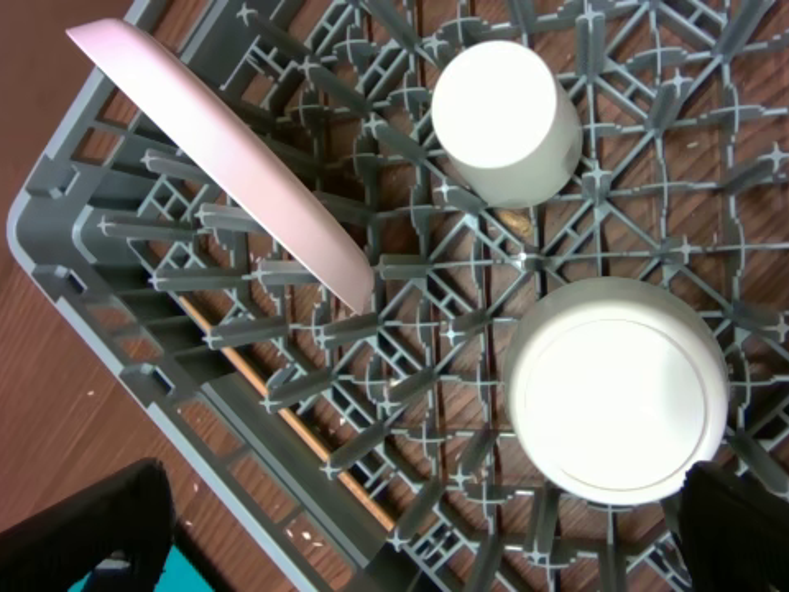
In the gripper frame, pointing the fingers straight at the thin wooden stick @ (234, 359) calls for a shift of 0.141 metres left and 0.135 metres down.
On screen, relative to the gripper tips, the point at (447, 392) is higher.
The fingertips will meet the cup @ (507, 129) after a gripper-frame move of 0.036 metres right, 0.039 metres up and 0.176 metres forward.
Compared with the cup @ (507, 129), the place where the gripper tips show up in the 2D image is lower.
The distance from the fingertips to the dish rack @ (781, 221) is 0.307 metres.
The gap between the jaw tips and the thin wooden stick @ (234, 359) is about 0.328 metres.
